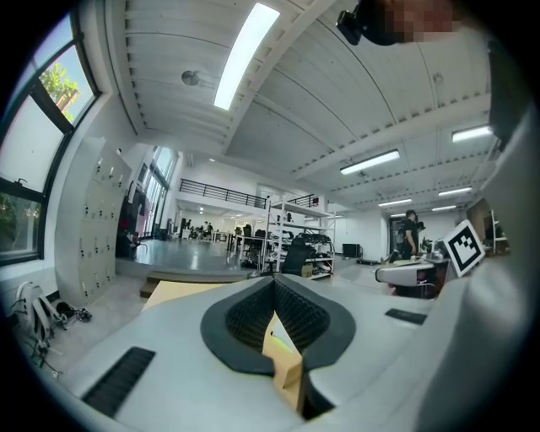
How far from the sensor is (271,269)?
80.83 inches

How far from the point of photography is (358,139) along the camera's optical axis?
1.743 meters

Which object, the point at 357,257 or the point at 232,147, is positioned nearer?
the point at 232,147

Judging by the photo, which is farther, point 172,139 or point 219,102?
point 172,139

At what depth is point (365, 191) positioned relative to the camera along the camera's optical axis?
366.0 centimetres

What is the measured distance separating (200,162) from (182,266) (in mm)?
3373

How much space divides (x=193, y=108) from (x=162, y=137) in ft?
3.273

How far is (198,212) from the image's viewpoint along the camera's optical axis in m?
4.268

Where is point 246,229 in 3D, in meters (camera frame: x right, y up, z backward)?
(-0.887, -0.509, -4.518)

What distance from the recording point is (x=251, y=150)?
2455mm

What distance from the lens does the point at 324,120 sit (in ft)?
5.029

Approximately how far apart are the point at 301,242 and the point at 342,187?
8.928 ft

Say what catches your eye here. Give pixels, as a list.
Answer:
- box [285, 359]

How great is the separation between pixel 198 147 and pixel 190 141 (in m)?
0.212

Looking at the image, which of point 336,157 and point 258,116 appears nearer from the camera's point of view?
point 258,116

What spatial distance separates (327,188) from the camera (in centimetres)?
393.2

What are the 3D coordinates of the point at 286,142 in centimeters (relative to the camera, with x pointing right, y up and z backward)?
(27.4, 134.8, -213.1)

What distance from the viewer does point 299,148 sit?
7.367 feet
